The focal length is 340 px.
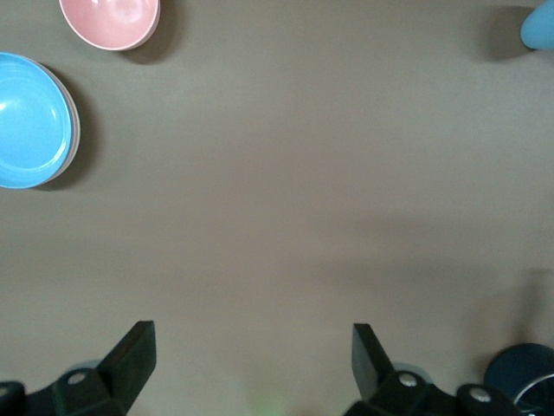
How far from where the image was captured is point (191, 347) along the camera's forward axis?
630 millimetres

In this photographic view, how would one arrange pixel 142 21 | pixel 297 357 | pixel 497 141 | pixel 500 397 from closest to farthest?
pixel 500 397 → pixel 142 21 → pixel 497 141 → pixel 297 357

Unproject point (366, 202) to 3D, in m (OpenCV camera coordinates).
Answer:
(0.147, -0.012, 0.565)

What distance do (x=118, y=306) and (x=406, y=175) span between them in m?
0.563

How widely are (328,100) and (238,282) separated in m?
0.344

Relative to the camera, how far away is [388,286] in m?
0.597

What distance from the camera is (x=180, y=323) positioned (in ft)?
2.034

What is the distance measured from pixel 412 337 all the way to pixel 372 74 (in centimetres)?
47.0

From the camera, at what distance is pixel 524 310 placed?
60.4 cm

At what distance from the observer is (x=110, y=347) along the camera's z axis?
24.96 inches

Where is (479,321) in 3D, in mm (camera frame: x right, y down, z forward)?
(368, 207, 611)

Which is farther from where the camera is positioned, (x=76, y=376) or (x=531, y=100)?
(x=531, y=100)

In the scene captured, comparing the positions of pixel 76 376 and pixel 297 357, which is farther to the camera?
pixel 297 357

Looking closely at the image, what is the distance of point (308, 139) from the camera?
0.542m

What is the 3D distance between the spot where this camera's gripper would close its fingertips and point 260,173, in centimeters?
40.9

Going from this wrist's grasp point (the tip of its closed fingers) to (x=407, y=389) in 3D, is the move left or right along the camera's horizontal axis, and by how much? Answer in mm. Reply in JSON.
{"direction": "right", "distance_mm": 49}

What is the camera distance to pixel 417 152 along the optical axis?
0.546 meters

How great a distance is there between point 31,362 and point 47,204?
0.321m

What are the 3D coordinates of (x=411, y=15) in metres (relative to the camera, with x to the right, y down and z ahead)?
(0.201, -0.294, 0.503)

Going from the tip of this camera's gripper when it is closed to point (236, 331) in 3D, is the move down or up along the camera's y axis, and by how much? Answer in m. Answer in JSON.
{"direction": "down", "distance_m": 0.167}

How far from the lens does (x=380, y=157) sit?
0.548m

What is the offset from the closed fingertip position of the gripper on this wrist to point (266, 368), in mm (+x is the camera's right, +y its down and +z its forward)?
(-14, 245, 475)

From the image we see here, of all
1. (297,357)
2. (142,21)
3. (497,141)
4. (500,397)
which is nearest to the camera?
(500,397)

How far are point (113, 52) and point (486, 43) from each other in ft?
1.892

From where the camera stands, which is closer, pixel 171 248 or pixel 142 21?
pixel 142 21

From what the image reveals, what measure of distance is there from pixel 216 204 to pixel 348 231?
0.752 feet

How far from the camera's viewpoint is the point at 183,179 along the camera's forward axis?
0.560 m
